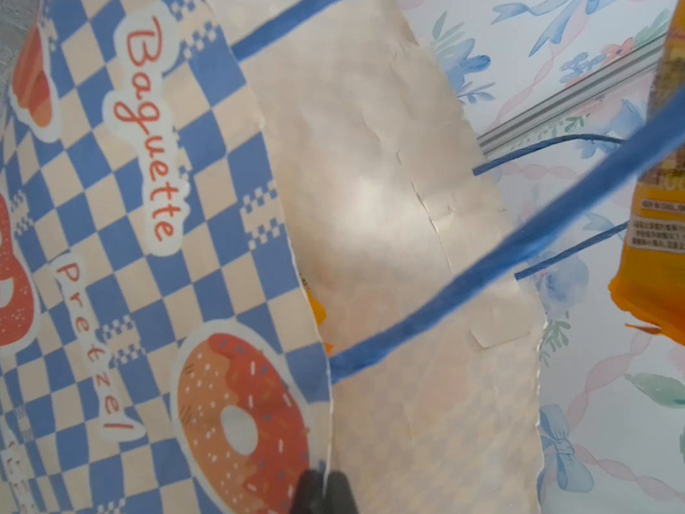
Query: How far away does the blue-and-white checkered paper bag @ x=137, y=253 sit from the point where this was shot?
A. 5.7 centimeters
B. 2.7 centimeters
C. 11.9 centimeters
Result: C
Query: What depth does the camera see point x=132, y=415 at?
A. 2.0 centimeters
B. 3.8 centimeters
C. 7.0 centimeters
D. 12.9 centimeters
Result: D
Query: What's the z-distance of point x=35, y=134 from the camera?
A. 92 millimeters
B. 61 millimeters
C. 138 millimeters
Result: C
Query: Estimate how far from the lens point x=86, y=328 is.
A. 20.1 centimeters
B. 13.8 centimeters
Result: B
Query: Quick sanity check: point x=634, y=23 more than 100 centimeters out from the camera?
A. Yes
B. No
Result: B
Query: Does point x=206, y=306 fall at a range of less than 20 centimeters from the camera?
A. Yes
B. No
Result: A
